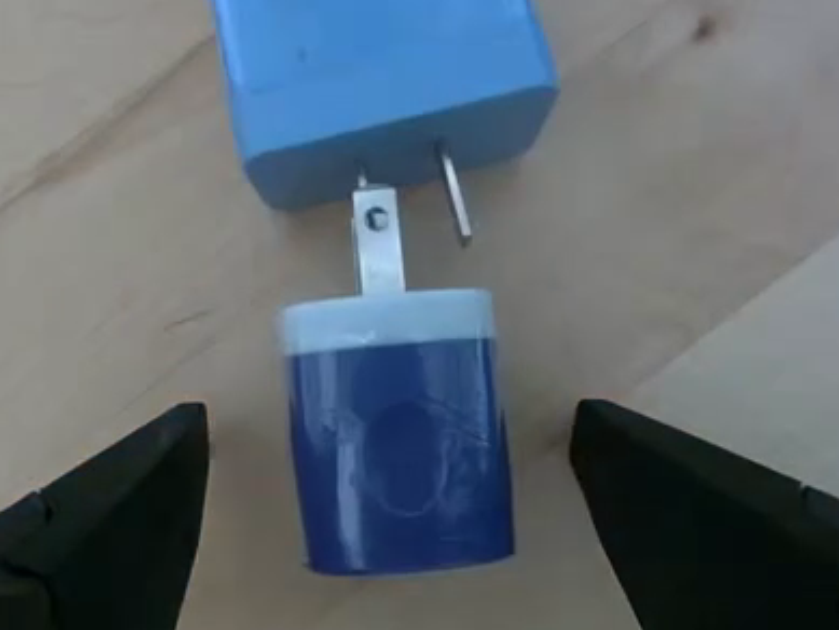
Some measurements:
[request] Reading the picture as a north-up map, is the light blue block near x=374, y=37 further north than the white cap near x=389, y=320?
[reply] Yes
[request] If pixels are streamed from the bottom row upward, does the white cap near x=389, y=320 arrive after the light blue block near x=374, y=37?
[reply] No
